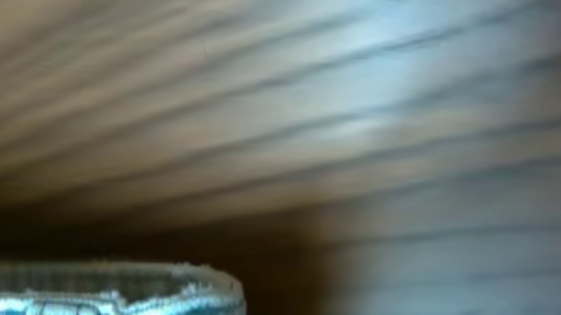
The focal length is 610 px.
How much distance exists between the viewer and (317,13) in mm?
132

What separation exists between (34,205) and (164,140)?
0.177 feet

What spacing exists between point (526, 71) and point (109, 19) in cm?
9.5

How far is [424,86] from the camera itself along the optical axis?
129 mm

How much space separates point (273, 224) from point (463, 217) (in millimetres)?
43

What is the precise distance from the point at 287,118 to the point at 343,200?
0.023 meters

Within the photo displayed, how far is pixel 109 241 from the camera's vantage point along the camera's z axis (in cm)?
17.0

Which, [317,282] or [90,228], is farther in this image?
[90,228]

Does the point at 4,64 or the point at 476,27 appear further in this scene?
the point at 4,64

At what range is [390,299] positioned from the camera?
0.146 m

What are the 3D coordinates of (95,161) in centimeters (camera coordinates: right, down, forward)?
(-5.1, 0.1, 16.3)

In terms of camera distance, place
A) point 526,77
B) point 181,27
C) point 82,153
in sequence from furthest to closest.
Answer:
point 82,153
point 181,27
point 526,77

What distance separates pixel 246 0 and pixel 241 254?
63 mm

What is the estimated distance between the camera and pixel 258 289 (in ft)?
0.516

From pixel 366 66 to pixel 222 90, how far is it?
34mm

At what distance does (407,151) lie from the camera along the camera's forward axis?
134mm

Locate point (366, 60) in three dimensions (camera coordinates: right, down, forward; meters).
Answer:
(0.018, -0.020, 0.131)

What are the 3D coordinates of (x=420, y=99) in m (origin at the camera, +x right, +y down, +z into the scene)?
(0.028, -0.012, 0.130)

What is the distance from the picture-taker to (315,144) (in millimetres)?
141

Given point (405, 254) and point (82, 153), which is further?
point (82, 153)

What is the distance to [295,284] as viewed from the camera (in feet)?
0.502

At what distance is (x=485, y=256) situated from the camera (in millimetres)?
135

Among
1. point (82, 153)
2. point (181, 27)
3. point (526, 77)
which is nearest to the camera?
point (526, 77)
